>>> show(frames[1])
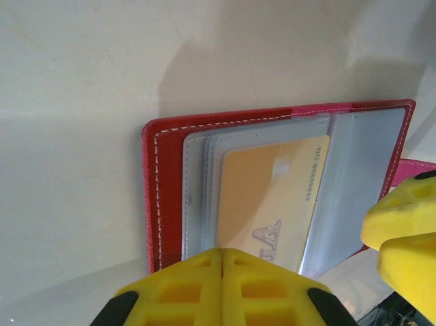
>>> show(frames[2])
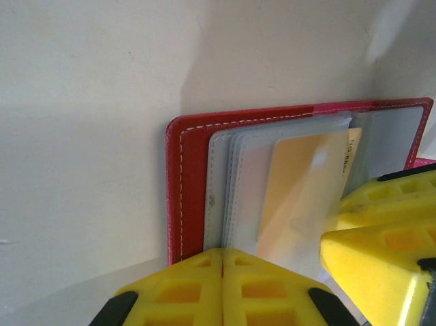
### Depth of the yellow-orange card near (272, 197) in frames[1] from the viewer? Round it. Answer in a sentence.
Along the camera's viewing axis, the yellow-orange card near (272, 197) in frames[1] is 0.11 m out.

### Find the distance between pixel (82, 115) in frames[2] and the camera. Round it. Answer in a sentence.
The distance from the camera to pixel (82, 115) in frames[2] is 0.06 m.

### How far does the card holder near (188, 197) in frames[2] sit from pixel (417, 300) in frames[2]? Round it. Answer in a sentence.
Measured point to point, pixel (417, 300) in frames[2] and the card holder near (188, 197) in frames[2] are 0.07 m apart.

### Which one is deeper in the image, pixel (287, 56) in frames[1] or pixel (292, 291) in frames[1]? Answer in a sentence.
Comparing how far pixel (292, 291) in frames[1] and pixel (287, 56) in frames[1] are from the camera, the farther is pixel (287, 56) in frames[1].

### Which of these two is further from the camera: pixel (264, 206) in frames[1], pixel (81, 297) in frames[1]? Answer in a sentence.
In terms of distance to the camera, between pixel (264, 206) in frames[1] and pixel (81, 297) in frames[1] the larger belongs to pixel (264, 206) in frames[1].

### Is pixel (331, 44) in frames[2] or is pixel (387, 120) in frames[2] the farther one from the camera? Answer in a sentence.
When pixel (331, 44) in frames[2] and pixel (387, 120) in frames[2] are compared by camera distance, the farther is pixel (387, 120) in frames[2].

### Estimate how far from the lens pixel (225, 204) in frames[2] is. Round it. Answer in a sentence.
Along the camera's viewing axis, pixel (225, 204) in frames[2] is 0.09 m out.

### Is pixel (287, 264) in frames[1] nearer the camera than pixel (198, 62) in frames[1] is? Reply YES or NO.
NO

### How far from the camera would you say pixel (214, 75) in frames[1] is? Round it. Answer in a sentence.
The range from the camera to pixel (214, 75) in frames[1] is 0.08 m.

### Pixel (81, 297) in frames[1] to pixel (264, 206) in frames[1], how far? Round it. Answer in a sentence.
From pixel (81, 297) in frames[1] to pixel (264, 206) in frames[1] it is 0.07 m.

